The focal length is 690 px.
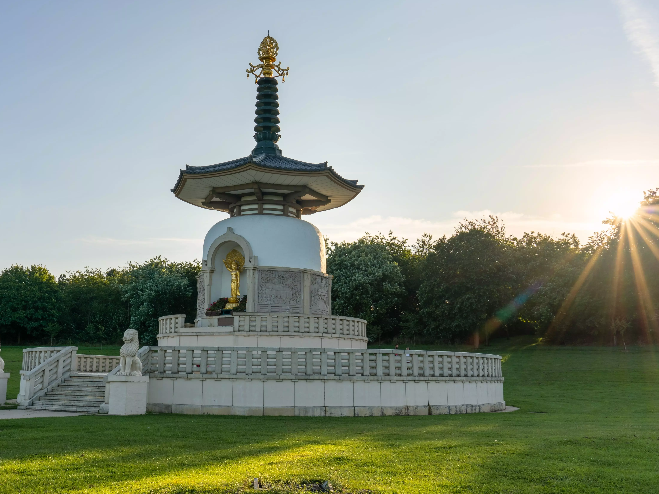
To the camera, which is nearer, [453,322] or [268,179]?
[268,179]

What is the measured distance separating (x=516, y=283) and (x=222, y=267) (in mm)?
36147

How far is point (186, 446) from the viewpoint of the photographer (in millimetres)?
12960

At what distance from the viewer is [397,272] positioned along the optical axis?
63.5 m

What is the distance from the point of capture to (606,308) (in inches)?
2121

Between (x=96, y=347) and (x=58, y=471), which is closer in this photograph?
(x=58, y=471)

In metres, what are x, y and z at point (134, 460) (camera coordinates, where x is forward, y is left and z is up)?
(10.94, 3.09, -3.37)

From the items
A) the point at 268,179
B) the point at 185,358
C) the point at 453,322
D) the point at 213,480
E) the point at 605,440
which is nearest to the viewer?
the point at 213,480

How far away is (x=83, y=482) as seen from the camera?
9.04m

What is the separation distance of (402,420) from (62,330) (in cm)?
6419

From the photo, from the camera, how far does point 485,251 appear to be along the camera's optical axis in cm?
6057

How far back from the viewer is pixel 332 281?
51210 millimetres

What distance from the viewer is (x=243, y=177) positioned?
101 feet

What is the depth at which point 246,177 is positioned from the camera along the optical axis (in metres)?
30.8

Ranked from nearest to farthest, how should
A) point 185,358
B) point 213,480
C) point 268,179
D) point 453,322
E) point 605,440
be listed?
point 213,480 < point 605,440 < point 185,358 < point 268,179 < point 453,322

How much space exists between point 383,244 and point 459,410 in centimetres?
4412

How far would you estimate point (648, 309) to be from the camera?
51653 millimetres

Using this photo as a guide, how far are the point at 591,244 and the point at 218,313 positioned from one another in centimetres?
4132

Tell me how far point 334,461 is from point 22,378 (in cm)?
1522

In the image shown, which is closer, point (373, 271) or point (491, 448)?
point (491, 448)

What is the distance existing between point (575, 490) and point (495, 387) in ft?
55.2

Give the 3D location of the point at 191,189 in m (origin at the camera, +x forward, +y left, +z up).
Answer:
(33.36, 6.77, 2.84)

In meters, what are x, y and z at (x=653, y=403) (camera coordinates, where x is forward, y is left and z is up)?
(29.24, -12.80, -6.18)
